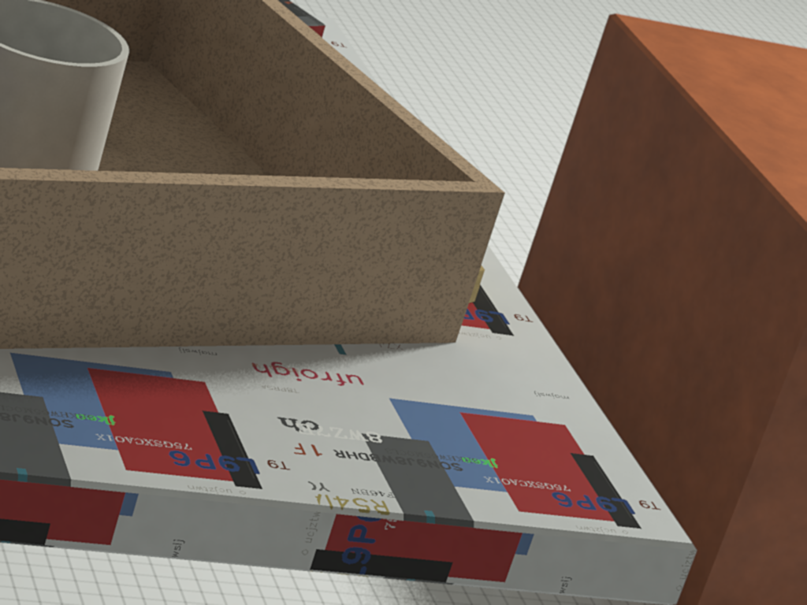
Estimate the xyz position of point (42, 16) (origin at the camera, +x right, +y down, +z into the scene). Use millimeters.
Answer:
(-160, -127, 1210)

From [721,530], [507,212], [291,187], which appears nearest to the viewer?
[291,187]

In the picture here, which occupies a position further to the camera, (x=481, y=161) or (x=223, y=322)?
(x=481, y=161)

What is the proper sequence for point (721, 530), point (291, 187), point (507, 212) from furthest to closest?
point (507, 212) > point (721, 530) > point (291, 187)

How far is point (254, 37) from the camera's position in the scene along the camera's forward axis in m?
1.329

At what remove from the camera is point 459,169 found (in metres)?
1.194

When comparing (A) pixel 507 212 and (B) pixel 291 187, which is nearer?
(B) pixel 291 187

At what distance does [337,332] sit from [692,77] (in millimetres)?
1464

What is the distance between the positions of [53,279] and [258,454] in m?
0.107

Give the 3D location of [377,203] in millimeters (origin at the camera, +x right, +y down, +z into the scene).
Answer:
(-11, -42, 1148)

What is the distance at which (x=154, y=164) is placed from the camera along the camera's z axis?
129.1 centimetres

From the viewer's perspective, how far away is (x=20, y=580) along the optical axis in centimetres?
216.8

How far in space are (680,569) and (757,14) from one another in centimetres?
325.0

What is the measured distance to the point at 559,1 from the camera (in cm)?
403.2

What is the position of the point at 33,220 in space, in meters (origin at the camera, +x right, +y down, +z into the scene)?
(-0.144, -0.032, 1.060)

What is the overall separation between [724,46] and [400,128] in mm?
1523

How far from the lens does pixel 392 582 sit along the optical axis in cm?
233.5

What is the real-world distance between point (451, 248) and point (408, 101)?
2275mm

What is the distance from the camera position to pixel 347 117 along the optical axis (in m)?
1.265

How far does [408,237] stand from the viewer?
1.167 m

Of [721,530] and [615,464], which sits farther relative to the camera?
[721,530]

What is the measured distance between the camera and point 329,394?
1.130 meters

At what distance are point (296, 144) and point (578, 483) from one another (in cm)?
26.3
